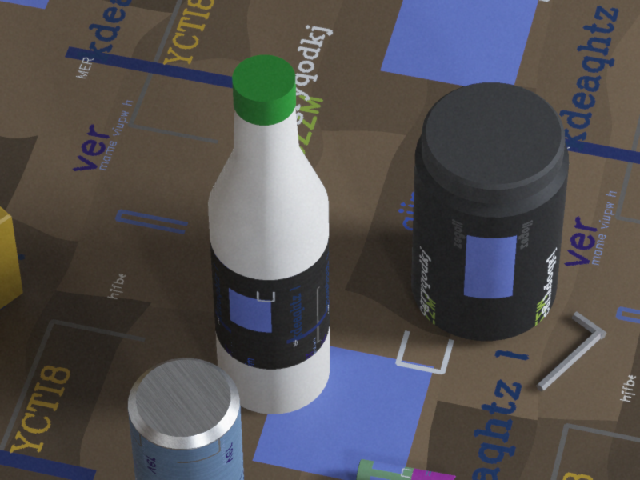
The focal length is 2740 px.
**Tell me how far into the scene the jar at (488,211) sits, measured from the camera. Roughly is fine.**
5 ft

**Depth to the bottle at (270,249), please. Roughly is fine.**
4 ft

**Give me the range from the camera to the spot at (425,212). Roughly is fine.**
5 ft

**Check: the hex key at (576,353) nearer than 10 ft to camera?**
Yes

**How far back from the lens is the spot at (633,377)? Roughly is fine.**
5 ft

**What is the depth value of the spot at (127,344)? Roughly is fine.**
5 ft

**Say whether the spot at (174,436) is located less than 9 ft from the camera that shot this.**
Yes

